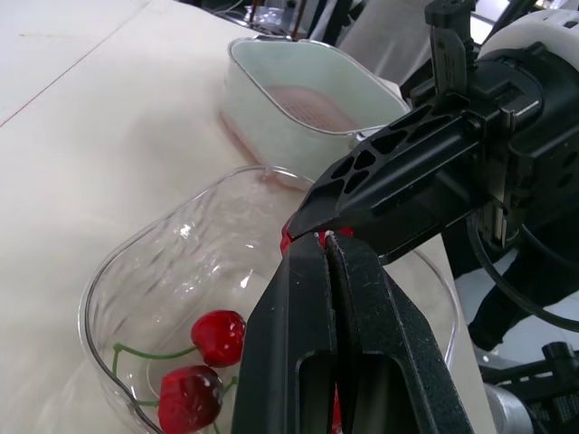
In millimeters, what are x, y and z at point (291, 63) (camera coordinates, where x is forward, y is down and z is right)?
(397, -172, 1)

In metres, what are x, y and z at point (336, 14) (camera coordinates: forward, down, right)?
(1.074, -0.615, 0.139)

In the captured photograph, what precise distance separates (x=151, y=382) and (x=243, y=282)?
0.086 metres

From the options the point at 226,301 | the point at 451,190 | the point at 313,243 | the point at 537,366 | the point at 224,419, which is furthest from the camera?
the point at 537,366

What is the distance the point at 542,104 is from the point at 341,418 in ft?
0.362

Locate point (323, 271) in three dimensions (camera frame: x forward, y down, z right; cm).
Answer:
(7.2, 1.1, 0.6)

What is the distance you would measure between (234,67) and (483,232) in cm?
23.7

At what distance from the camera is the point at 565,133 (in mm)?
108

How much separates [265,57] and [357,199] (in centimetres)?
31.2

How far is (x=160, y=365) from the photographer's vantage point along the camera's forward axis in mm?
189

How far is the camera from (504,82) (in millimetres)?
115

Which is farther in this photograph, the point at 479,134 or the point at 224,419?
the point at 224,419

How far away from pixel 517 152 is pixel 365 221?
51mm

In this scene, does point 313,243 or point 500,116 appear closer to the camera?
point 313,243

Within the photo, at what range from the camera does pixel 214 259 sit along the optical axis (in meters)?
0.249

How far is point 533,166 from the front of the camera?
0.354ft

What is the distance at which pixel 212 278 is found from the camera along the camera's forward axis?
9.45 inches

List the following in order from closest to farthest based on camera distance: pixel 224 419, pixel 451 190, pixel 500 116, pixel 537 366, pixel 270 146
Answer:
pixel 500 116 → pixel 451 190 → pixel 224 419 → pixel 270 146 → pixel 537 366

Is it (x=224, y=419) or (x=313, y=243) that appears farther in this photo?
(x=224, y=419)

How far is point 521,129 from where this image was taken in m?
0.111

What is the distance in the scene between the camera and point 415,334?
6.0 cm

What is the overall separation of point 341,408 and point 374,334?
17mm

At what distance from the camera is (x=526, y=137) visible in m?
0.110
